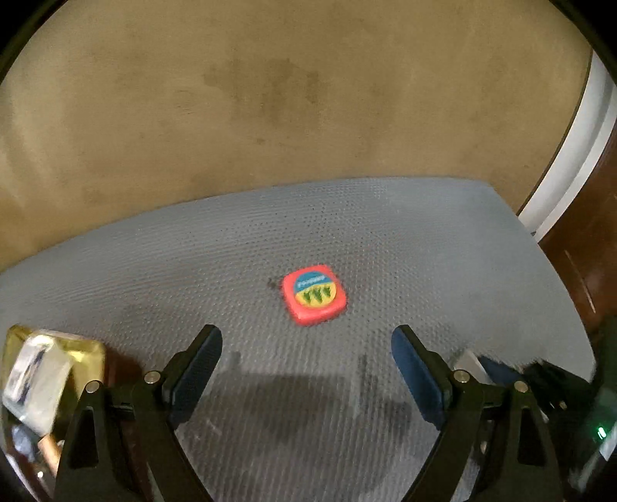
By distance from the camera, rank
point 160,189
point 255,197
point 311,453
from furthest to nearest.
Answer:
1. point 255,197
2. point 160,189
3. point 311,453

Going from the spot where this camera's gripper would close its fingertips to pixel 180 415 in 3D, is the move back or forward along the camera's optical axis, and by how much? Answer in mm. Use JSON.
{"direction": "back", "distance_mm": 72}

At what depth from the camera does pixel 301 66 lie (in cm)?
16.7

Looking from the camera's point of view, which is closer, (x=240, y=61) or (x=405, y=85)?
(x=240, y=61)

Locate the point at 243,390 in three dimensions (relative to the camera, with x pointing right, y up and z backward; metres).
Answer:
(-0.040, -0.085, -0.132)

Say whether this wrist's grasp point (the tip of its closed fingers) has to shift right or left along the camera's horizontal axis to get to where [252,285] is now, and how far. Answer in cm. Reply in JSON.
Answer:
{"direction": "left", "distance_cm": 4.3}

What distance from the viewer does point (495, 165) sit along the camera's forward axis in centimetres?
35.6

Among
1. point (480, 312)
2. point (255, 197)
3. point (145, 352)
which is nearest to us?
point (145, 352)

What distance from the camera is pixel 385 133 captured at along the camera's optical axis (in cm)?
25.0

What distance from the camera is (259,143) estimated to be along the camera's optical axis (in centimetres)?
22.0

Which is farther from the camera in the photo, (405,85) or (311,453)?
(405,85)

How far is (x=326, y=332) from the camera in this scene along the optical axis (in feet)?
0.54

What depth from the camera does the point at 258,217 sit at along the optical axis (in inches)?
9.54

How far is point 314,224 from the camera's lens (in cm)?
24.1

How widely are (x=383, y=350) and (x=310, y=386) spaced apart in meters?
0.06

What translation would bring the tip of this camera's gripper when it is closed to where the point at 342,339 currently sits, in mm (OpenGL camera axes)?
(26, -24, -31)

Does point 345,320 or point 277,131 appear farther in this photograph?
point 277,131

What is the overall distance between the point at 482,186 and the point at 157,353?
0.59 m

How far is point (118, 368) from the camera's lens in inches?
4.80

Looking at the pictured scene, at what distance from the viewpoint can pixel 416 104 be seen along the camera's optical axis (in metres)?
0.23

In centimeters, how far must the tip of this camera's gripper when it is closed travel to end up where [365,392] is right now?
6.8

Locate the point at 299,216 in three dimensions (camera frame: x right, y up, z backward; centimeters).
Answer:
(-0.7, 4.5, -24.9)

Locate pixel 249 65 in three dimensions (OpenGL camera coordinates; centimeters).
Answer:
(-5.0, 17.1, -15.4)

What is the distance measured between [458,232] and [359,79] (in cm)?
22.2

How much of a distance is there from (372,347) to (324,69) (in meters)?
0.25

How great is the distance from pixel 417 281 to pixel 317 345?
0.11 m

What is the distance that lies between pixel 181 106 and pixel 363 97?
187 mm
